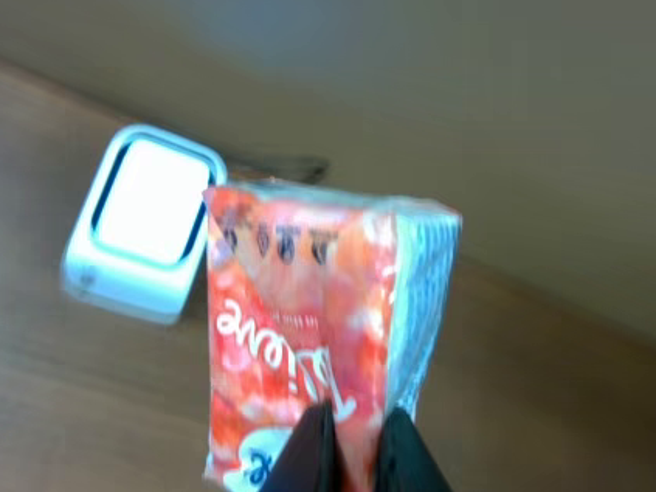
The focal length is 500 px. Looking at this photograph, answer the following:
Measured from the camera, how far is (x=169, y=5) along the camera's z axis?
365 millimetres

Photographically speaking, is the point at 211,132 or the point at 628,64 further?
the point at 211,132

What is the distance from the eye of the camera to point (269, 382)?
4.17 inches

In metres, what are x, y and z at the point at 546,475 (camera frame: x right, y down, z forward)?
(0.223, 0.233, 0.496)

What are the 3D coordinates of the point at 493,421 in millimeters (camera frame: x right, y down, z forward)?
(168, 177, 497)

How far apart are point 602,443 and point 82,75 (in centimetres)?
64.3

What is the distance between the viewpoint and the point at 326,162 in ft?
1.538

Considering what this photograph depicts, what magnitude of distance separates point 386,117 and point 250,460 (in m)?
0.332

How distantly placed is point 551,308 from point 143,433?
45.8cm

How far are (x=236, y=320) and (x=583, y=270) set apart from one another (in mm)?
506

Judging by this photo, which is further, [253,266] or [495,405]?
[495,405]

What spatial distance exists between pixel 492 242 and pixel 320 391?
454mm

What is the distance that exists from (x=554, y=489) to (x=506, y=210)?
0.944 feet

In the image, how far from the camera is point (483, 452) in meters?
0.480

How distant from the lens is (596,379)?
570mm

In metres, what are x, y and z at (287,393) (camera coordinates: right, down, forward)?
(-0.008, 0.030, 0.104)

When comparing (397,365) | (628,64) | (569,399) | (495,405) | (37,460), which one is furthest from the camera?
(569,399)

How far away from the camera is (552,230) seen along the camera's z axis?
0.473 metres

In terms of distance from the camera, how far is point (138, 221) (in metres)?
0.375

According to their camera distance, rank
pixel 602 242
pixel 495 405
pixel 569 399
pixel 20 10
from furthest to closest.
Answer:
pixel 569 399
pixel 495 405
pixel 602 242
pixel 20 10

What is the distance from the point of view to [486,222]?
1.603 feet

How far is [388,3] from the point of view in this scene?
317 mm

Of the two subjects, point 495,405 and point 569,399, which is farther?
point 569,399
